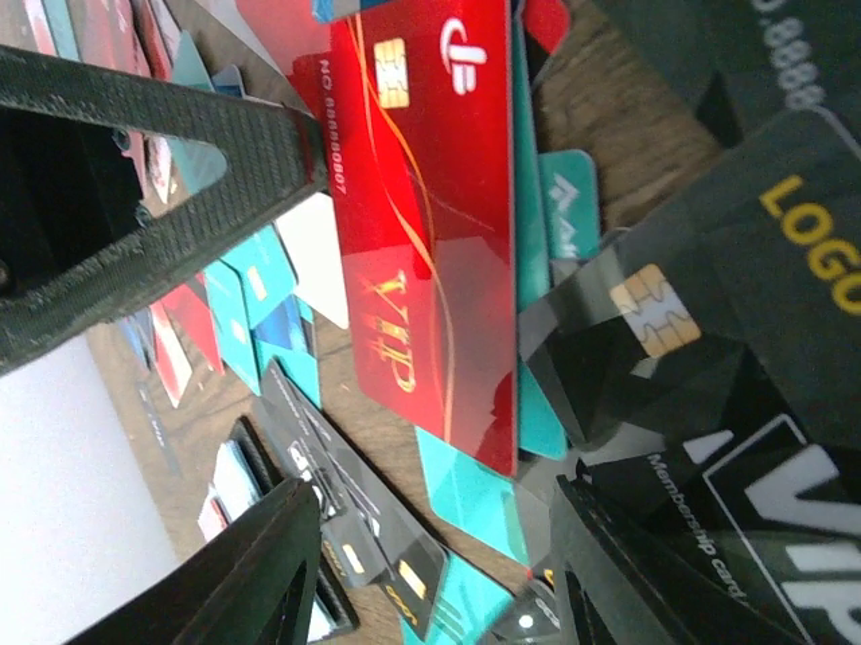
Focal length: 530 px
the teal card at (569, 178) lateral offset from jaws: Right by 2 cm
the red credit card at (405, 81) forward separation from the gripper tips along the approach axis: 3 cm
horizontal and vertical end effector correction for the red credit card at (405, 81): Left by 1 cm / up by 7 cm
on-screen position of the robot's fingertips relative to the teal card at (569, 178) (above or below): Below
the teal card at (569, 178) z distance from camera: 8 cm
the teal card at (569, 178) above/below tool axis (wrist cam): Up by 6 cm
